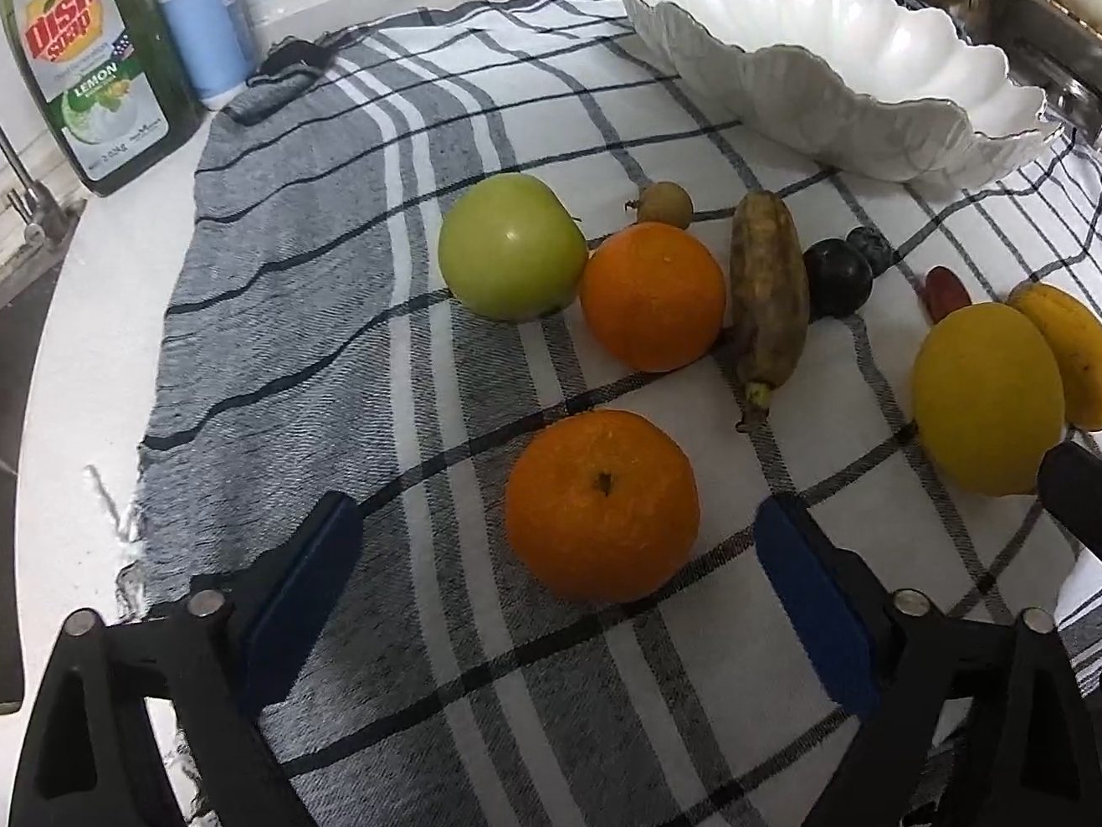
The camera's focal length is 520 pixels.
As a shutter curtain closes across the frame starting from the right, which is hidden last, the blueberry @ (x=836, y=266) or the green apple? -> the green apple
Starting your eye at the green apple in the image and moving it to the blueberry, does your gaze move left or right? -> right
